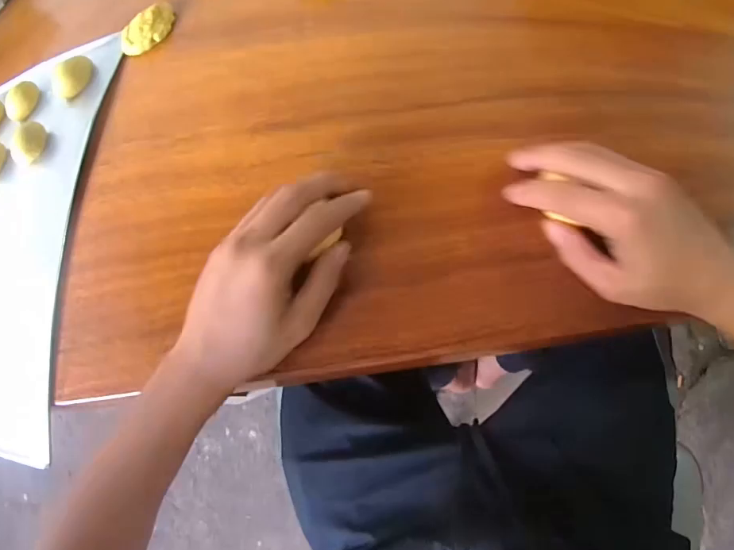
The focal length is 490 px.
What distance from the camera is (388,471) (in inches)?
17.94

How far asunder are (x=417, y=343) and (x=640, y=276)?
0.477 ft

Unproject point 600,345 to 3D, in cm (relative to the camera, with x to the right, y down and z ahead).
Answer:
(24.5, 7.2, 46.9)

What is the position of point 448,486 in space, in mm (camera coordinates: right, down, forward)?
(73, 202, 433)

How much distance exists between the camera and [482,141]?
332 millimetres

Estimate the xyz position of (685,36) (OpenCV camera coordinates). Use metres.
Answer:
(0.263, -0.223, 0.327)

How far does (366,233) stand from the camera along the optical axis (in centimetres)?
33.6

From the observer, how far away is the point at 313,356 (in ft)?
1.08

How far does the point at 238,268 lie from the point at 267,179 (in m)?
0.10

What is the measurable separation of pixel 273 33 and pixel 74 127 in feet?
0.73

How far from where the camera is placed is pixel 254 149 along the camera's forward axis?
14.55 inches

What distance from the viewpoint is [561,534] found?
39.2 cm

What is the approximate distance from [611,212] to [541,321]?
3.38 inches

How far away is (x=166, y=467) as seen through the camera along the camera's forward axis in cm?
29.2

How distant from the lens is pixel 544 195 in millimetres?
288

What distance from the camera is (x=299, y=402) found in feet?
1.65

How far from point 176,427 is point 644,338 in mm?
458

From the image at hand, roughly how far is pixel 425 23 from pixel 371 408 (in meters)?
0.37
